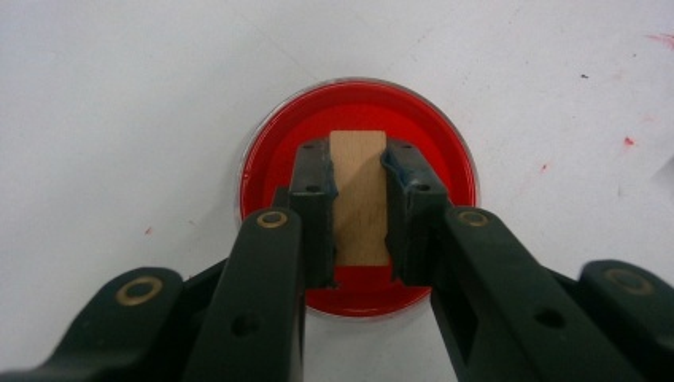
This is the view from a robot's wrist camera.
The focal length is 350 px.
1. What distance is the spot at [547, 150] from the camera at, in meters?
0.128 metres
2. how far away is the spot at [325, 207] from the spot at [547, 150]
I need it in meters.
0.096 metres
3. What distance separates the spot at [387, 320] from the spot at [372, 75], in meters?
0.090 metres
